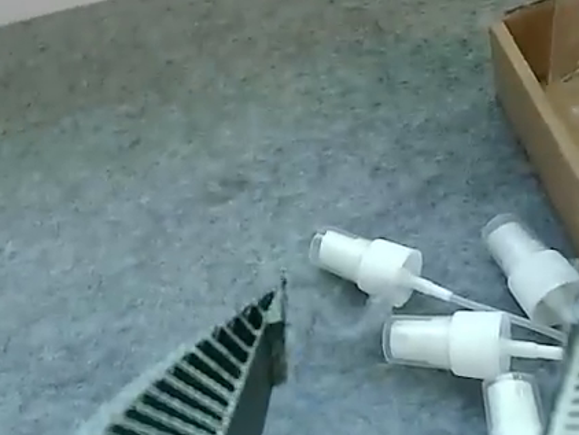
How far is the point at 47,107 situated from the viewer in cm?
38.5

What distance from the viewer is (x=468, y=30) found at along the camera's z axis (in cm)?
32.7

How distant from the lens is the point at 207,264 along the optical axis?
27.9cm

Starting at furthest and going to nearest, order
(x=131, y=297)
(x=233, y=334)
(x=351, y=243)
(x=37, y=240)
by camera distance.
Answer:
(x=37, y=240), (x=131, y=297), (x=351, y=243), (x=233, y=334)

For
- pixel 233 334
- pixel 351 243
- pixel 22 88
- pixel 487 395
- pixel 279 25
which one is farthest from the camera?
pixel 22 88

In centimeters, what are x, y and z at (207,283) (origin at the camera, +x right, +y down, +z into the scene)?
(-3.6, 2.9, 27.2)

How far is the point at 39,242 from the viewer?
1.039ft

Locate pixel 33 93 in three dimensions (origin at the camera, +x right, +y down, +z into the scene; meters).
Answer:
(-0.163, -0.079, 0.399)

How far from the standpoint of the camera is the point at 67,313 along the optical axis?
0.284m

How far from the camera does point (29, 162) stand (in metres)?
0.357

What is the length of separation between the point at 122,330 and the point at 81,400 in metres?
0.032

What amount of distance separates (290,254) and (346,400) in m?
0.070

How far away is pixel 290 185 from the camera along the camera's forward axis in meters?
0.294

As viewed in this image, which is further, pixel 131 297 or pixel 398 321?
pixel 131 297

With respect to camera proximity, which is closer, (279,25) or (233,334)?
(233,334)

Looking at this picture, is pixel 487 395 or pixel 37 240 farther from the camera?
pixel 37 240

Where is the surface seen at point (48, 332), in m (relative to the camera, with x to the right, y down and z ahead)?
(-0.107, 0.051, 0.280)

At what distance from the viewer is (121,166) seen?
33.5 cm

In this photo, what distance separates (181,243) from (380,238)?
94mm

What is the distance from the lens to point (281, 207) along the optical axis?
0.287 meters

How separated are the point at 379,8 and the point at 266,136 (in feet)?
0.360

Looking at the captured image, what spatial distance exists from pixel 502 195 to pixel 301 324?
10.0 centimetres

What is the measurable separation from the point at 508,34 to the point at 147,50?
0.229m
